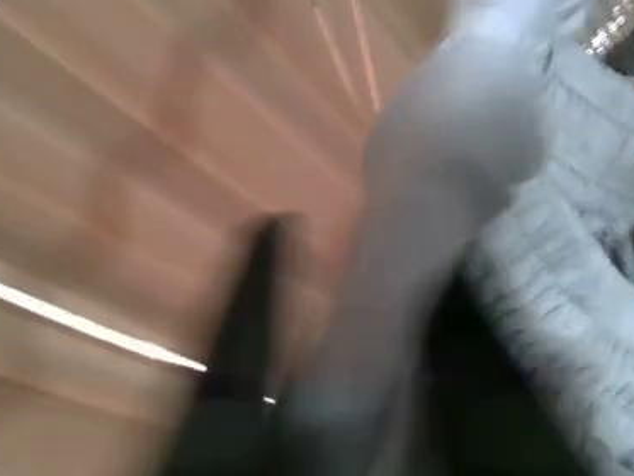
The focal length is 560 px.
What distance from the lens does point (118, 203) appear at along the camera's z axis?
28.10 inches

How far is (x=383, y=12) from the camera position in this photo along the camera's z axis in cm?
91.4

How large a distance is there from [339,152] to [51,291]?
1.629 ft

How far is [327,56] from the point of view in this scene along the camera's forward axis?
873mm

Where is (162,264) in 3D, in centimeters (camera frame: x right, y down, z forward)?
(-22.4, 3.7, 79.1)

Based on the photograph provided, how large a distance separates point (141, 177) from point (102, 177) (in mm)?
52

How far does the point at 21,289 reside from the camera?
2.137 feet

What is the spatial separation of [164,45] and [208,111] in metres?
0.104

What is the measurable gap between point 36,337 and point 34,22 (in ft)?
1.227

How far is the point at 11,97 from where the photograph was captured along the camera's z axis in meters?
0.607

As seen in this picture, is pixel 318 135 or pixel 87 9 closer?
pixel 87 9

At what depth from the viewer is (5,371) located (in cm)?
68.3

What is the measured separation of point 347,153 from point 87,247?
0.456 meters

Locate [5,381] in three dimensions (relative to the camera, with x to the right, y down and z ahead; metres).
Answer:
(-0.406, 0.187, 0.700)

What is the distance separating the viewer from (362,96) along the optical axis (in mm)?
939

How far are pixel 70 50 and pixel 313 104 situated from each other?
1.217 feet

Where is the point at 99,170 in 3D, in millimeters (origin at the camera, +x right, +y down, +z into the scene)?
(-275, -86, 689)

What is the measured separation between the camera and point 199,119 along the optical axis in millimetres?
767

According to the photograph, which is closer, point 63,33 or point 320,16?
point 63,33

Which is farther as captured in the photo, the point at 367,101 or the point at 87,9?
the point at 367,101

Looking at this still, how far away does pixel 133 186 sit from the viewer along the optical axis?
0.717 m
